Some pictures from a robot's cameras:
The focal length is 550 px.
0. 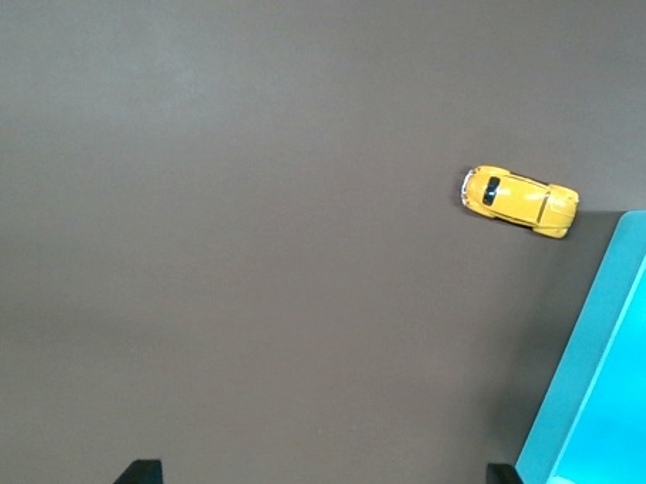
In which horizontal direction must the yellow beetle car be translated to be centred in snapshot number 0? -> left
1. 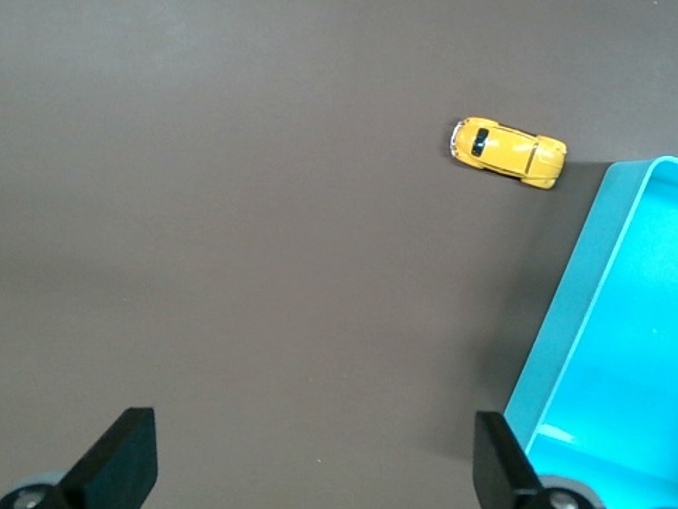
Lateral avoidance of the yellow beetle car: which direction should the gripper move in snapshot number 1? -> left
